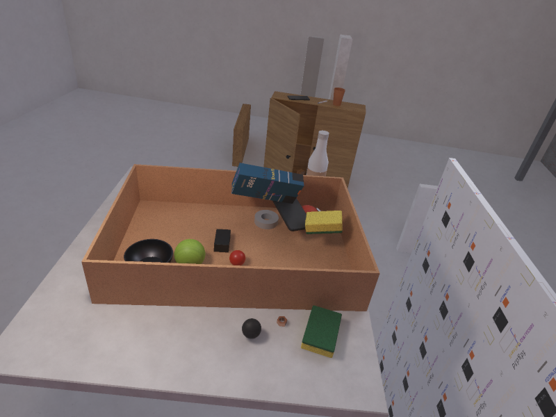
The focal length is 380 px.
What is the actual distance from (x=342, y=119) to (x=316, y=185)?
1.721 m

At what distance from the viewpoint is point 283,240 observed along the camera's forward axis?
104.5 centimetres

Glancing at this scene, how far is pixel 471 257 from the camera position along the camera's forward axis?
1034 mm

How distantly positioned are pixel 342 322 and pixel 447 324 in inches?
18.25

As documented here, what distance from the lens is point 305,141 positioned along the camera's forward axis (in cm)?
294.0

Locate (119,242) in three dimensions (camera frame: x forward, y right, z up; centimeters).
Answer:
(95.8, -39.6, -8.6)

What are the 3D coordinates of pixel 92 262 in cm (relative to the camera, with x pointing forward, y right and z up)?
(74.5, -36.1, -10.5)

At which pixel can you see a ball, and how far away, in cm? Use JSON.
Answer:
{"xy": [251, 328], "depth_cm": 75.7}

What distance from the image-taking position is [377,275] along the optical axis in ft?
2.648

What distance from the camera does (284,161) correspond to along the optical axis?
278.3cm

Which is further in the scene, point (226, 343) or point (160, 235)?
point (160, 235)

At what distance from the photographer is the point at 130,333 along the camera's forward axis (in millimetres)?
761

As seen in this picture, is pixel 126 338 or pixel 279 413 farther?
pixel 279 413

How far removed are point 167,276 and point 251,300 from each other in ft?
0.609

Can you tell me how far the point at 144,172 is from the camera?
3.540ft

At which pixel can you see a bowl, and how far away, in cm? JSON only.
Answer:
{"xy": [149, 251], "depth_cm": 93.8}

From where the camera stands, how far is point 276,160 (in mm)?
2859

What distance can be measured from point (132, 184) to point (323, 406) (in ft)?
2.396

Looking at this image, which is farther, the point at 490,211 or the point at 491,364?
the point at 490,211
